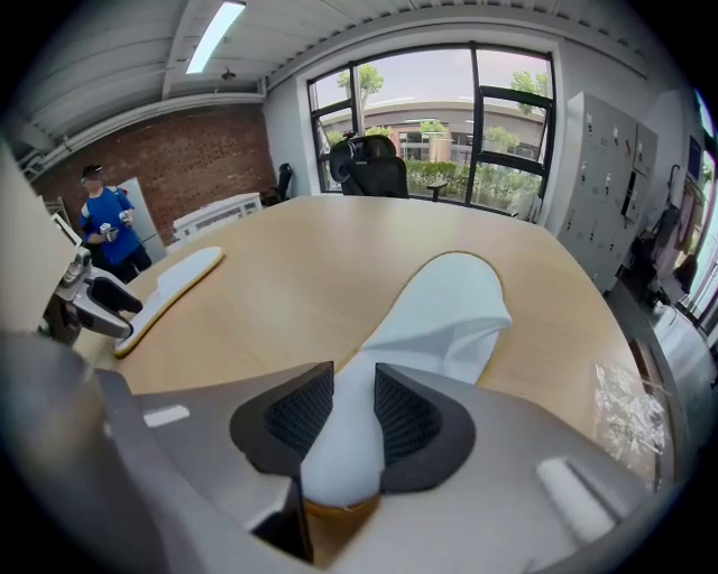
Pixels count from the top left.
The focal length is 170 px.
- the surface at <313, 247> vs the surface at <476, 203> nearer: The surface at <313, 247>
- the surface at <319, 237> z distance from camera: 30.6 cm
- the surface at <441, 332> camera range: 12.9 cm
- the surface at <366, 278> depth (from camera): 19.6 cm
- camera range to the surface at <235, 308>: 16.7 cm
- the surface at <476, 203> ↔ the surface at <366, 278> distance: 244.5 cm
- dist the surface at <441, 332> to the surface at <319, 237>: 25.9 cm
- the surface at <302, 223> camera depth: 38.8 cm
